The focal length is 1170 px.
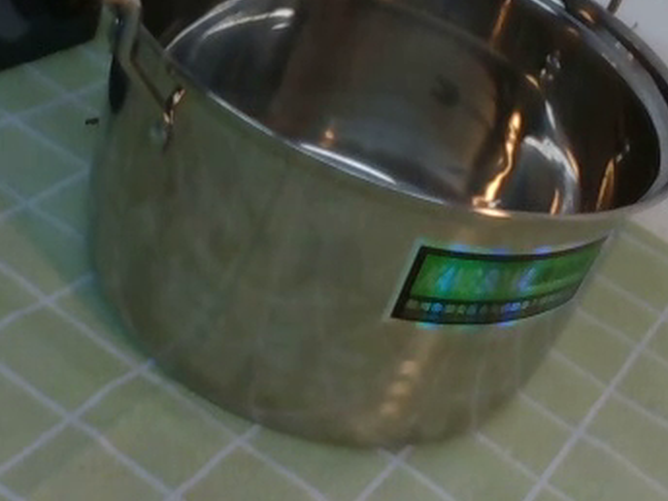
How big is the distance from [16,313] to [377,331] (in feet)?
0.465

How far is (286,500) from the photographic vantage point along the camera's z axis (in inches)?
16.45

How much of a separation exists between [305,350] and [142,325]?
0.070 m

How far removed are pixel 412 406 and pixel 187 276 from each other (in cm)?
9.7

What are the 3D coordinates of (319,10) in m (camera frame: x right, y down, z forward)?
(-0.007, -0.109, 0.546)

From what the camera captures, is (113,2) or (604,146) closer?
(113,2)

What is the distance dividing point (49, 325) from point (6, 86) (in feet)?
0.514

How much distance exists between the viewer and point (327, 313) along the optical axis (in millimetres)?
397

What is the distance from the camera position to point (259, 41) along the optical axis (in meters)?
0.539

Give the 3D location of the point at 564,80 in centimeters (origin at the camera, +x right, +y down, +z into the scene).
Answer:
(10.2, -7.5, 53.1)

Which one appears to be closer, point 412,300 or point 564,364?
point 412,300

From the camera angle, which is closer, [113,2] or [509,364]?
[113,2]

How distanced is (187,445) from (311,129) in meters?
0.206

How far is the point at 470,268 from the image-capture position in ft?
1.263

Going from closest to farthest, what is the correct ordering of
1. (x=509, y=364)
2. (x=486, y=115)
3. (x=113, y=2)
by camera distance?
(x=113, y=2) → (x=509, y=364) → (x=486, y=115)

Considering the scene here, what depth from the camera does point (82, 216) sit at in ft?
1.639

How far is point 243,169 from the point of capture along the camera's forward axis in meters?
0.371

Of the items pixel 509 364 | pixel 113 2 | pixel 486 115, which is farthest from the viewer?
pixel 486 115

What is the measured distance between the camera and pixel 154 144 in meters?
0.394

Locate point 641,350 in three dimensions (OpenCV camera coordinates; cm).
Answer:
(14.6, 4.8, 56.3)

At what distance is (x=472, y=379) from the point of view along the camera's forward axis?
0.437 meters

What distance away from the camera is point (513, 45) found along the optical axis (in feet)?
1.783

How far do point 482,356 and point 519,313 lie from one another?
0.86 inches
